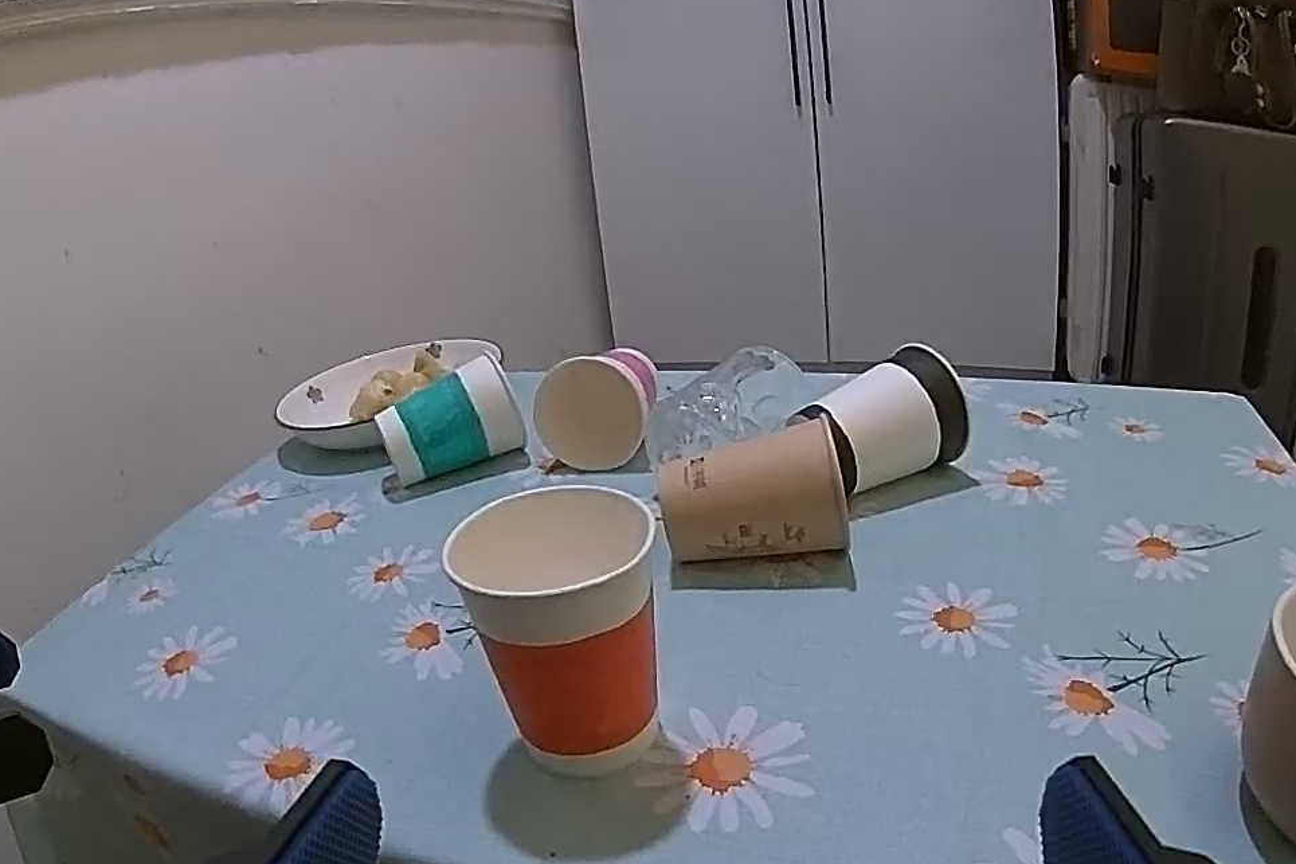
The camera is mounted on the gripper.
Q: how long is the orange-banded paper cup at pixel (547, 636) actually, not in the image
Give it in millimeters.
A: Approximately 105 mm.
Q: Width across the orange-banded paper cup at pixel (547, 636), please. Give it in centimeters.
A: About 5.9 cm across.
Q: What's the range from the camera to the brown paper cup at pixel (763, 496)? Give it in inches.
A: The brown paper cup at pixel (763, 496) sits about 15.4 in away.
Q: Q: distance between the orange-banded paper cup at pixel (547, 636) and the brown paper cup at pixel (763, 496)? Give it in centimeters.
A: About 16.1 cm apart.
